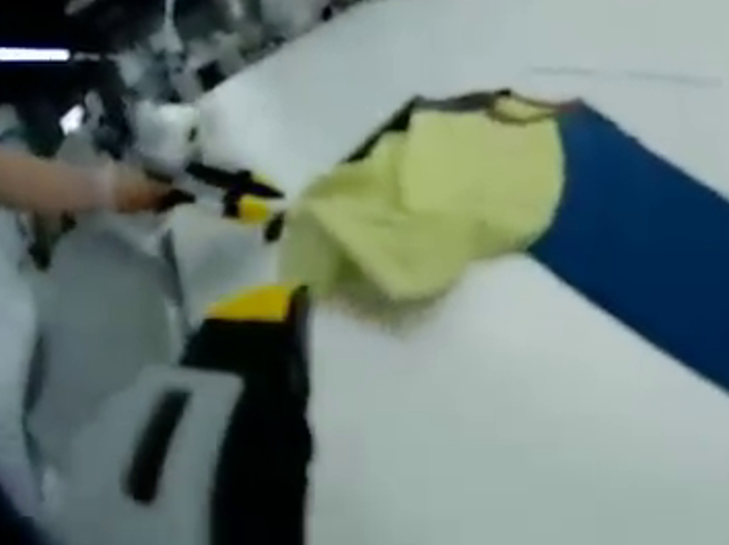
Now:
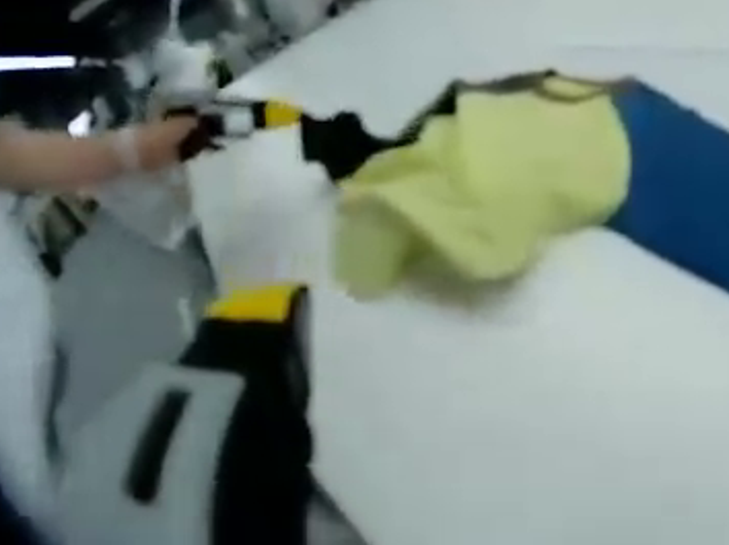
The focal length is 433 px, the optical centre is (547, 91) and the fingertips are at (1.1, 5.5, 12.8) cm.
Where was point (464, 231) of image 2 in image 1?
[390, 251]
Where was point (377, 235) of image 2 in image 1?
[315, 251]
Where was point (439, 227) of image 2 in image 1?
[365, 246]
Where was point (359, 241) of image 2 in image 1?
[299, 256]
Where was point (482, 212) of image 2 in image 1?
[411, 234]
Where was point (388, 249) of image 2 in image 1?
[323, 266]
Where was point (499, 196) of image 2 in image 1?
[430, 218]
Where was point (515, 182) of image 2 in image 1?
[448, 204]
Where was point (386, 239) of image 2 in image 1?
[322, 256]
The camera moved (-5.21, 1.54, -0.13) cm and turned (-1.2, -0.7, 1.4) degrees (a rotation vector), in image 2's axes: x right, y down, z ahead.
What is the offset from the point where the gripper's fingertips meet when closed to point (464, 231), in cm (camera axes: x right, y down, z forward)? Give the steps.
Match in image 1: (390, 251)
Lens distortion: too large to triangulate
Depth ≈ 28.7 cm
Right of the camera ≈ -5.8 cm
Down from the camera ≈ 9.8 cm
From the fingertips = (right, down, depth) − fingertips = (-5.8, 9.8, 28.7) − (1.1, 5.5, 12.8) = (-6.9, 4.3, 15.9) cm
If I closed now, would that point be between the fingertips? no
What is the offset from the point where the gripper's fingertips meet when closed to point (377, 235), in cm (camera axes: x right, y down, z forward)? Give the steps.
Match in image 1: (315, 251)
Lens distortion: too large to triangulate
Depth ≈ 31.3 cm
Right of the camera ≈ -13.6 cm
Down from the camera ≈ 11.5 cm
From the fingertips = (right, down, depth) − fingertips = (-13.6, 11.5, 31.3) − (1.1, 5.5, 12.8) = (-14.7, 6.0, 18.5) cm
If I closed now, would that point be between the fingertips? no
